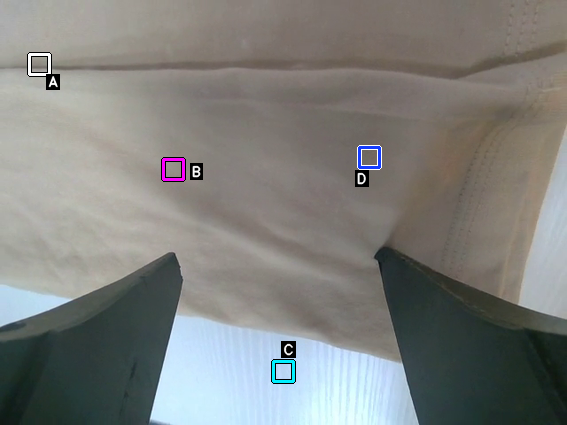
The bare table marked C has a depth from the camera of 204 mm.
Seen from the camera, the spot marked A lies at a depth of 150 mm.
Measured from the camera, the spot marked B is 156 mm away.
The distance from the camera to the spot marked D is 134 mm.
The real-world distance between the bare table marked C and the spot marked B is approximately 132 mm.
